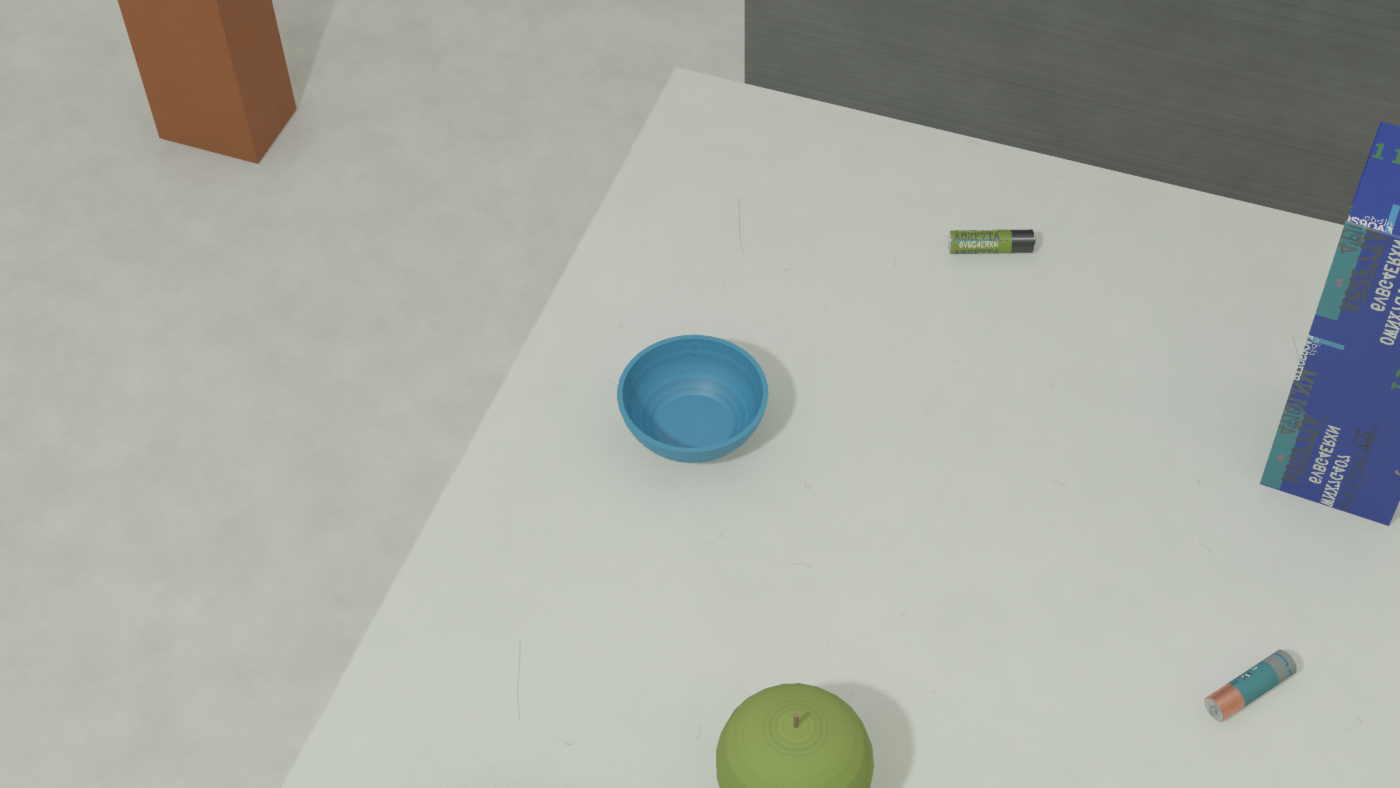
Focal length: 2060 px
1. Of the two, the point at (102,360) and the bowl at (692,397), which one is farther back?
The point at (102,360)
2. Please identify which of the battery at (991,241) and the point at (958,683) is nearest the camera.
The point at (958,683)
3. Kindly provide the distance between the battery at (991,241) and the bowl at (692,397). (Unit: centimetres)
Around 21.0 cm
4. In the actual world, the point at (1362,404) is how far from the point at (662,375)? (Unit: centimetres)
Around 37.8 cm
